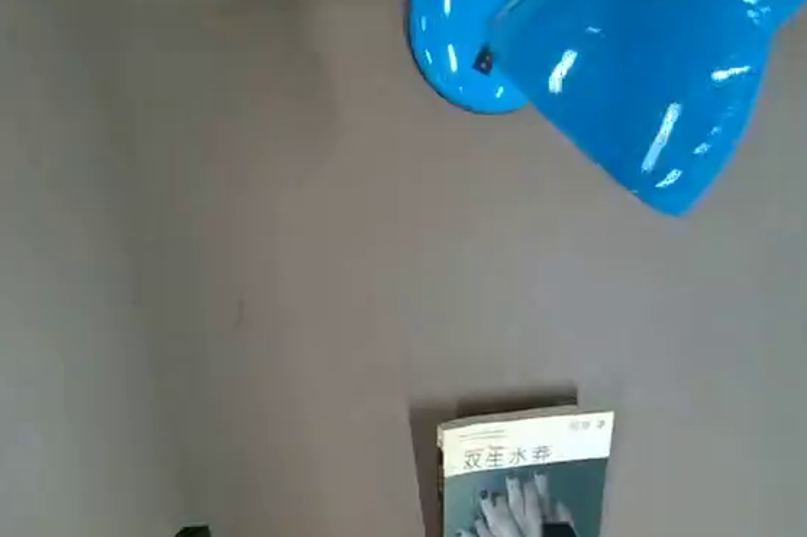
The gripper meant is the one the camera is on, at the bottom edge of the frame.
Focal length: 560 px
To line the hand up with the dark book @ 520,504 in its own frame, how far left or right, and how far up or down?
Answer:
Right by 11.1 centimetres and down by 15.6 centimetres
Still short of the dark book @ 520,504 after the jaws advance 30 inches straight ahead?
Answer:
No
